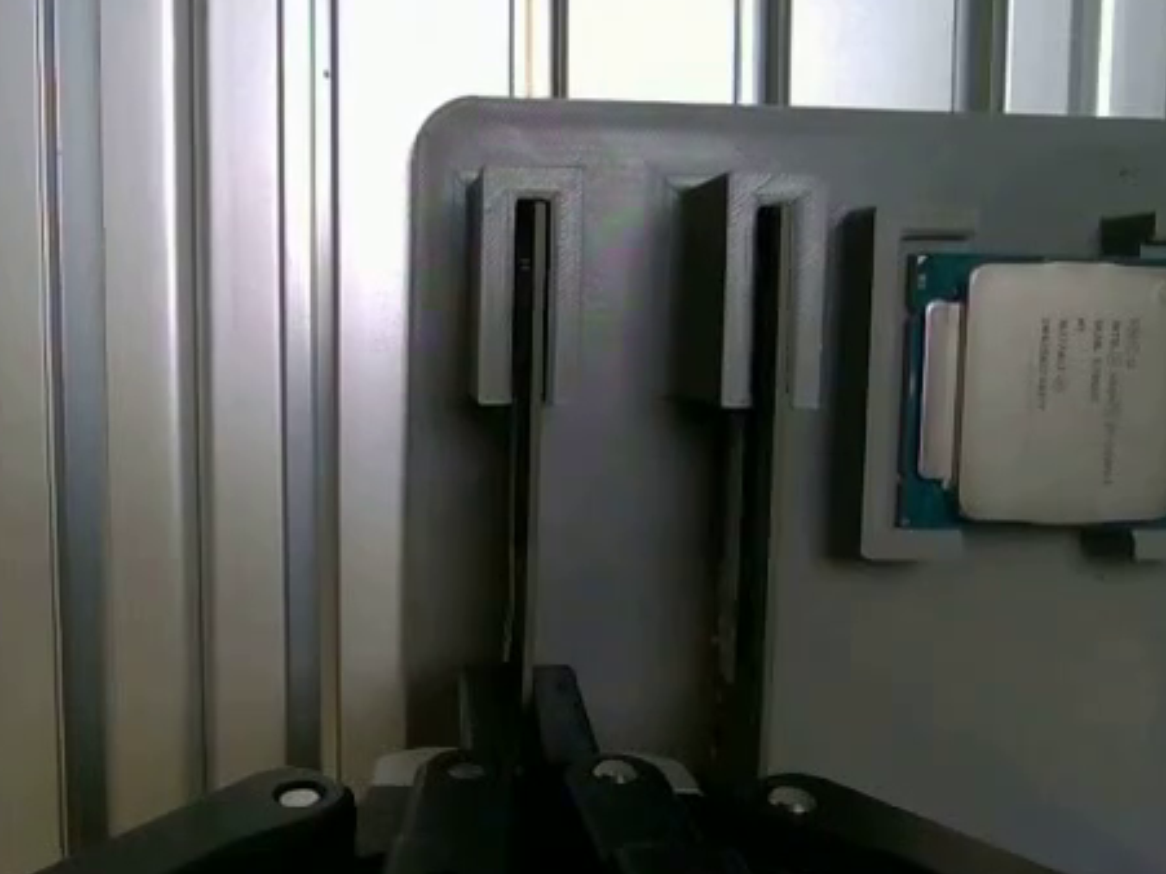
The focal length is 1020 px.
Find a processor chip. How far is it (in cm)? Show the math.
Location: (1053, 412)
Endpoints: (1055, 524), (1061, 263)
Size in pixels = √((1061 − 1055)² + (524 − 263)²) = 261 px
Actual size ≈ 4.2 cm
Distance = focal length × actual size / size in pixels = 1020 × 4.2 / 261 = 16.4 cm
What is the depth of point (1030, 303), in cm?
16.0
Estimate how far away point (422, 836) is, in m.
0.095
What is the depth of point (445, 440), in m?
0.173
